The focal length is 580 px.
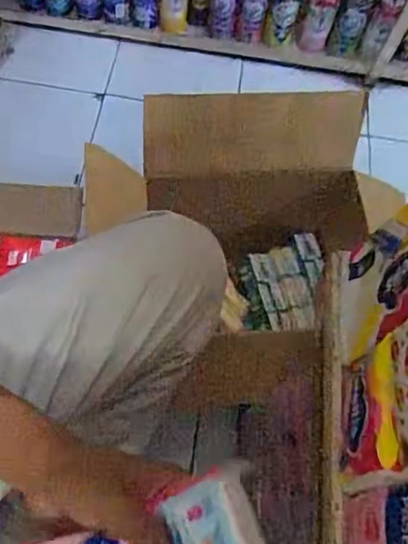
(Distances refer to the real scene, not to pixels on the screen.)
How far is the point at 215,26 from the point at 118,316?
111.3 centimetres

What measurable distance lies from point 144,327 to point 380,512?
22.0 centimetres

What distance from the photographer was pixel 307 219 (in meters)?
1.008

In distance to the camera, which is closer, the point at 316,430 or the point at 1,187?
the point at 316,430

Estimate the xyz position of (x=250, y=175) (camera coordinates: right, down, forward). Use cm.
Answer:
(7.1, -15.5, 90.9)

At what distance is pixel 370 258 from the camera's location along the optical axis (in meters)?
0.514

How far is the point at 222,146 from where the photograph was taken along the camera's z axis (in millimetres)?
863

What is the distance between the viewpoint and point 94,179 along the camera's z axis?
781 millimetres

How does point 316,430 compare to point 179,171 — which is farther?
point 179,171

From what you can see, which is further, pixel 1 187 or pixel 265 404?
pixel 1 187

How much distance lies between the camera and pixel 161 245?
0.514m

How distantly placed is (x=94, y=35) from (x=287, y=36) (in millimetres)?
485

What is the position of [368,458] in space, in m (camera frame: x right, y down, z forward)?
(0.110, 0.125, 0.405)

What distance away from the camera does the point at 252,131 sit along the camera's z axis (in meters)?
0.847

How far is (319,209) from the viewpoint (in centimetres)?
98.6

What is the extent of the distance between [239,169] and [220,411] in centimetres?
37.1

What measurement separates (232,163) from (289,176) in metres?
0.099

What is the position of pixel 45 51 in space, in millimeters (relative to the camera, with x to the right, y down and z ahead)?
(-394, -548, 1375)

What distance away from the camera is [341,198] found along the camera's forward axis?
3.142 ft

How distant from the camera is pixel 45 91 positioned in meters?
1.326

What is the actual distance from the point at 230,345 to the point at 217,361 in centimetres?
2.7
